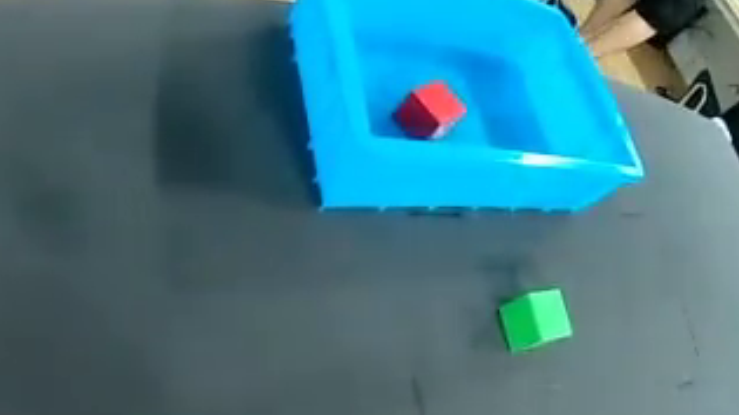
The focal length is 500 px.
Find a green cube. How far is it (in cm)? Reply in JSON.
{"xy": [533, 320], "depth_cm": 27.6}
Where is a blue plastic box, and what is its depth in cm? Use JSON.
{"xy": [383, 26], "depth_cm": 33.3}
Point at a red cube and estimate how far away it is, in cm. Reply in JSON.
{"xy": [430, 111], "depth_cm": 29.3}
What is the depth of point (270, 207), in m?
0.263
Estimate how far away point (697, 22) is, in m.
2.140
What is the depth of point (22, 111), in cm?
21.8
